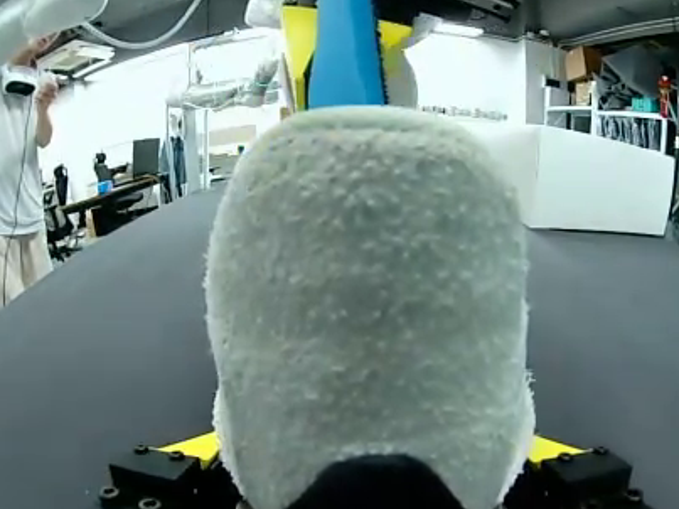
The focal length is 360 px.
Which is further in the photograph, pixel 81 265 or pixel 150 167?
pixel 150 167

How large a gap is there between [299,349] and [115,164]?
5.694 meters

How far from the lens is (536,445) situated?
0.076m

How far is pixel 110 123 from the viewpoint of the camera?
4.259 meters

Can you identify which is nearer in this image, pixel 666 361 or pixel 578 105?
pixel 666 361

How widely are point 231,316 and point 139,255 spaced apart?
416 millimetres

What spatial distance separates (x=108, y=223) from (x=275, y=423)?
411.7 centimetres

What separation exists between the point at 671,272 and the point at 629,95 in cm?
350.2

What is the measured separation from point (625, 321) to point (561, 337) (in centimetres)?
7.3

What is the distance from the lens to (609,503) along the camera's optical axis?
4.5 cm

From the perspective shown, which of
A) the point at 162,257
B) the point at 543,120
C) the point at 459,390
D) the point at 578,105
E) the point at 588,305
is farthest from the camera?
the point at 543,120

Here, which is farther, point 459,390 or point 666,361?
point 666,361

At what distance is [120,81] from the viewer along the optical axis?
4.137m

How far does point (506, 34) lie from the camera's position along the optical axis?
12.674 feet

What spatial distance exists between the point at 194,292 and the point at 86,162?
18.857ft

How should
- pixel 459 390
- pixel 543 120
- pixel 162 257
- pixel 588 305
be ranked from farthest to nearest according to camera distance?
pixel 543 120, pixel 162 257, pixel 588 305, pixel 459 390

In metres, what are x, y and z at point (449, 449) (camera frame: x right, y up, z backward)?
(0.020, -0.035, -0.055)

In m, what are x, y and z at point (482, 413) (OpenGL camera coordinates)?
(0.026, -0.029, -0.056)

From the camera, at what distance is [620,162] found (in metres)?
0.381

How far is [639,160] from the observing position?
37.9 cm

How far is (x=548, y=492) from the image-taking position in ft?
0.186

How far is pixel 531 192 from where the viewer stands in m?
0.419

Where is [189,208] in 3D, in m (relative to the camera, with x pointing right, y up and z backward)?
(-0.313, 0.104, -0.692)
